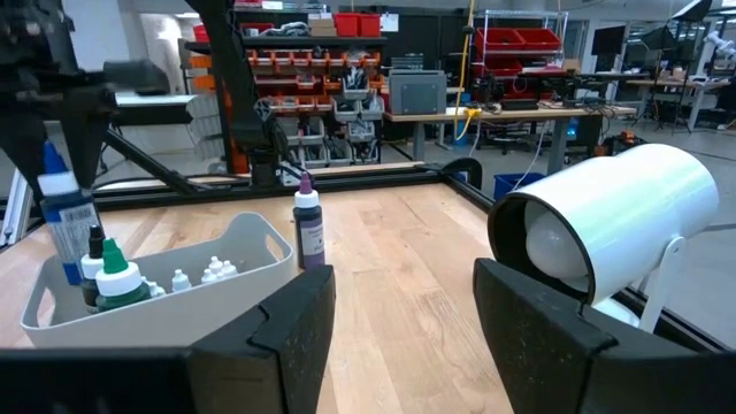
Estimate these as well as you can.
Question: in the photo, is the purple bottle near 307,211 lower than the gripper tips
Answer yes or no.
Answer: no

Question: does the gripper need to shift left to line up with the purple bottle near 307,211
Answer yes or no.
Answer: yes

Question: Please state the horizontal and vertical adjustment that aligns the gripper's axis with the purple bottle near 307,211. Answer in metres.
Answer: 0.085 to the left and 0.102 down

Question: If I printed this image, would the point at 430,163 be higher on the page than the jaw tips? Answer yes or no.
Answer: yes

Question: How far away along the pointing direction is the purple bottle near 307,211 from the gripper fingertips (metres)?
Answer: 0.314

